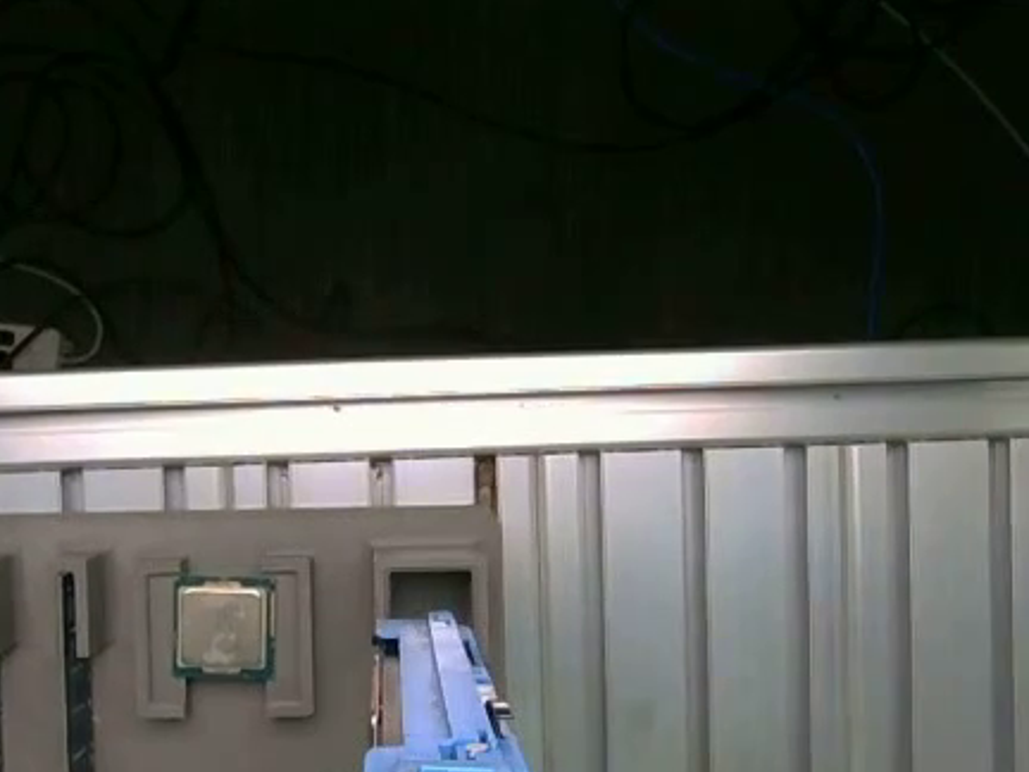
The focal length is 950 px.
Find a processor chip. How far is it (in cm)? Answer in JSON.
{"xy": [225, 615], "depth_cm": 34.4}
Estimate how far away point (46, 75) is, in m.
1.196
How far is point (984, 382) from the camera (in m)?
0.362
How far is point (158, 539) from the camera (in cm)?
35.4
